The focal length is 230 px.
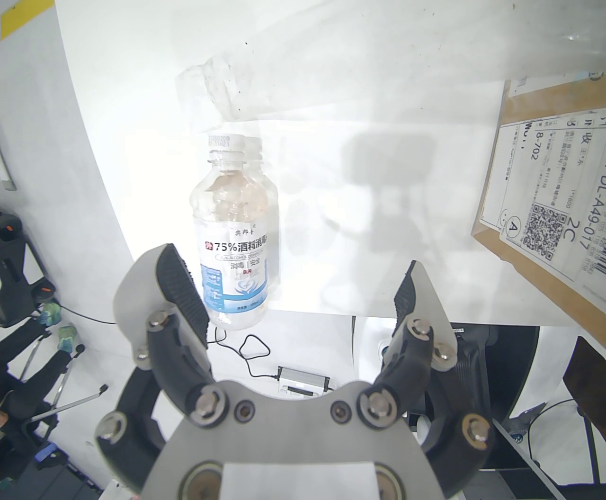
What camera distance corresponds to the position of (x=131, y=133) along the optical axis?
0.727 ft

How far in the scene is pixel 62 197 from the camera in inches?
41.47

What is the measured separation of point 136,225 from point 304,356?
42.85 inches

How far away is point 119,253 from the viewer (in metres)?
1.123

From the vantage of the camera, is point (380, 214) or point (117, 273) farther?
point (117, 273)

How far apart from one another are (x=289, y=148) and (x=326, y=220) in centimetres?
7.5

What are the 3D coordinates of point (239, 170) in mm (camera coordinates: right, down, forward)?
(-47, -69, 190)

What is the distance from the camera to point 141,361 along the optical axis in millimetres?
79

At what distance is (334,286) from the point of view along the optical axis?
0.255m

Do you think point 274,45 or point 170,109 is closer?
point 274,45

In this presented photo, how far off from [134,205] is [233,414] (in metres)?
0.283

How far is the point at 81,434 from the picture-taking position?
249.3 centimetres

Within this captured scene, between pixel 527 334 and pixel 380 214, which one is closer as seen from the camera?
pixel 380 214

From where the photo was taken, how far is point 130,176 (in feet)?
0.799

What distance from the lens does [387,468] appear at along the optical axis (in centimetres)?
4.9

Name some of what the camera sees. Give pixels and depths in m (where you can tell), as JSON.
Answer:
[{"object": "table", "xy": [378, 94], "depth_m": 0.171}, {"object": "white shipping label", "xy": [539, 199], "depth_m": 0.119}, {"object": "clear plastic bag", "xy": [213, 91]}, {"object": "clear bottle", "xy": [235, 237]}]

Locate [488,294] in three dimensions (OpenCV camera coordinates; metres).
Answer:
(0.196, 0.043, 0.220)

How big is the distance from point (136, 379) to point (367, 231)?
202mm
